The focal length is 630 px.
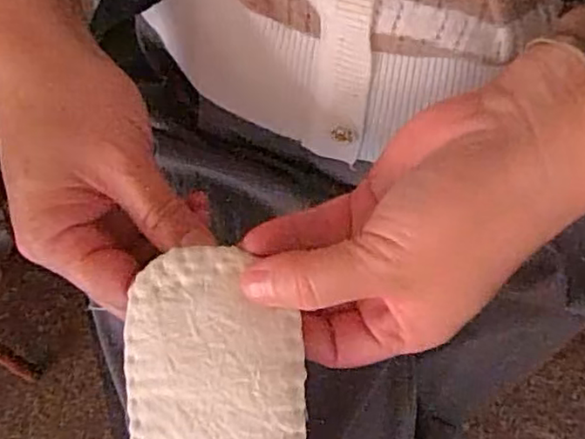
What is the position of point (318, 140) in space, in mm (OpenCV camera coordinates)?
(12, -36, 296)

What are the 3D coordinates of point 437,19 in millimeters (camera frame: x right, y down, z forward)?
(55, -74, 242)

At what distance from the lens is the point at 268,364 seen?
0.221 metres

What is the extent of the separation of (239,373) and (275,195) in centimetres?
12.1

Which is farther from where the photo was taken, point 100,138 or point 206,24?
point 206,24

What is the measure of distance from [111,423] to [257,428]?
763 mm

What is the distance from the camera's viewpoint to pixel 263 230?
0.232 meters

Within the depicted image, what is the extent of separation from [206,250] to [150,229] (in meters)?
0.035

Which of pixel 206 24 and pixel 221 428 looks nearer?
pixel 221 428

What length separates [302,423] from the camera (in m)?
0.227

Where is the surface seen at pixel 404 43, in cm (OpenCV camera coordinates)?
(4.3, -6.7, 24.8)

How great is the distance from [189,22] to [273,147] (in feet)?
0.233

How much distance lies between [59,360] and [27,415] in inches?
3.63

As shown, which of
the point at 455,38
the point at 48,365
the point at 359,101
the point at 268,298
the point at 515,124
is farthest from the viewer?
the point at 48,365

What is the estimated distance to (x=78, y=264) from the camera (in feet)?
0.789

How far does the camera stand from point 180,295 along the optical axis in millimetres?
224

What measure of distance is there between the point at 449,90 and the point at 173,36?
0.133 meters

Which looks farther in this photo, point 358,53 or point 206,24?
point 206,24

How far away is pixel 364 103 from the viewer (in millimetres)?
272

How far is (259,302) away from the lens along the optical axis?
222 mm

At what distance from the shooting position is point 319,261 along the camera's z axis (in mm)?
205

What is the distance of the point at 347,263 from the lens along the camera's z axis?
20.2 cm

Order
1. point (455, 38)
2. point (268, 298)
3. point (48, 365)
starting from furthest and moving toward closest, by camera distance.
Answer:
point (48, 365) > point (455, 38) > point (268, 298)
